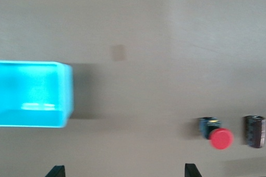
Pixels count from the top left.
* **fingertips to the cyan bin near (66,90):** Left 117 millimetres, then up 49 millimetres, then forward 199 millimetres
